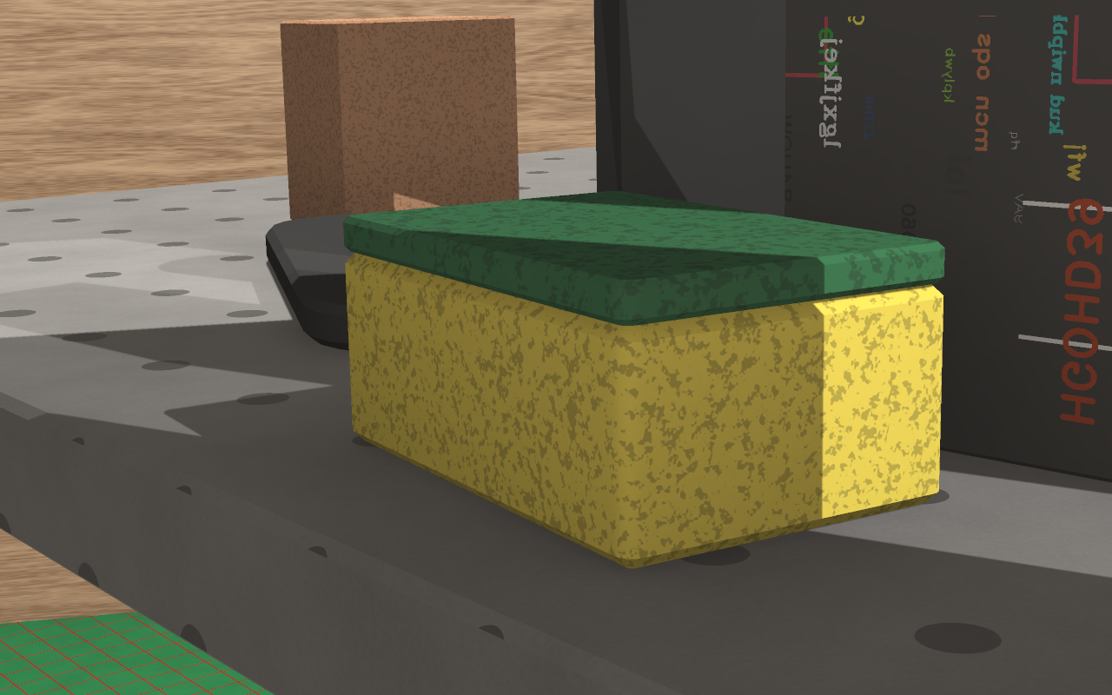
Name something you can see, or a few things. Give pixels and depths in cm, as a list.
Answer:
- box [399, 113]: 56.7 cm

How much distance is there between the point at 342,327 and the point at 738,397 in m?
0.158

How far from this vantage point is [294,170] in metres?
0.589

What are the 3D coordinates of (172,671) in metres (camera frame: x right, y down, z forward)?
(-0.576, 0.487, 2.610)

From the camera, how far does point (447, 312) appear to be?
264 mm

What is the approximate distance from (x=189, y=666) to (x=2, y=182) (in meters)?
0.802

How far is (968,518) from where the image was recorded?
0.823 ft

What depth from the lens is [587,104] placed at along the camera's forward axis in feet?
9.352

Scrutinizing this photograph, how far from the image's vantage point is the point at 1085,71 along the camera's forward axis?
258 millimetres

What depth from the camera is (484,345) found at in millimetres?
255

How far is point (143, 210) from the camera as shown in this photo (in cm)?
63.5

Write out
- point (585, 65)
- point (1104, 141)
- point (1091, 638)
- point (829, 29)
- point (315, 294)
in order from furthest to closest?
point (585, 65)
point (315, 294)
point (829, 29)
point (1104, 141)
point (1091, 638)

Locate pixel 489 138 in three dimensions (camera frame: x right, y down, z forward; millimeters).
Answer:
(-22, -71, 588)

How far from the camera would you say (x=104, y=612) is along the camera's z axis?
2.858 meters

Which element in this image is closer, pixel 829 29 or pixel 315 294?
pixel 829 29

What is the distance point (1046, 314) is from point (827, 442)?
0.049 m
